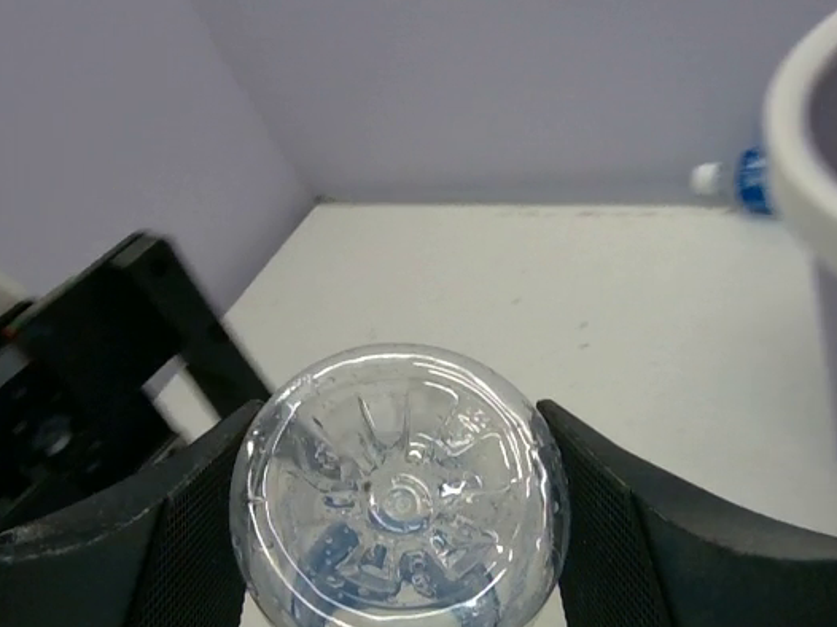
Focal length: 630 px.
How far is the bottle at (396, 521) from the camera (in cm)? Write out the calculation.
True span ≈ 6.1 cm
Edges: (231, 521), (567, 521)
Span in the image = 567 − 231 = 336 px
Depth = focal length × true span ÷ span in the image = 630 × 6.1 ÷ 336 = 11.4 cm
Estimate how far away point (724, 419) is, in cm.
50.0
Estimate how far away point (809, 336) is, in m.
0.515
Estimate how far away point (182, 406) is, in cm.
82.7
